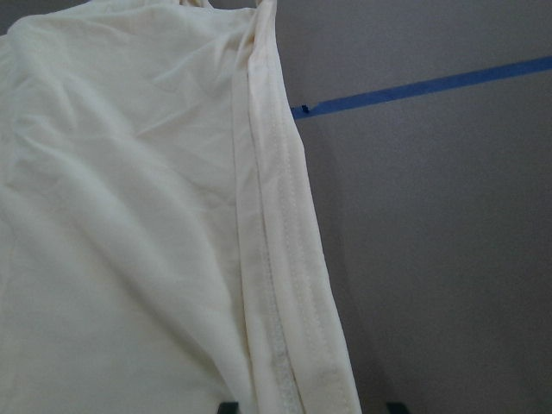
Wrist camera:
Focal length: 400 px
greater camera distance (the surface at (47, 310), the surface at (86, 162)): surface at (86, 162)
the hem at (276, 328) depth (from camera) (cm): 21.0
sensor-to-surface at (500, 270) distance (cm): 20.7
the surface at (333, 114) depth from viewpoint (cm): 26.4
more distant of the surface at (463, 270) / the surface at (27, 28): surface at (27, 28)
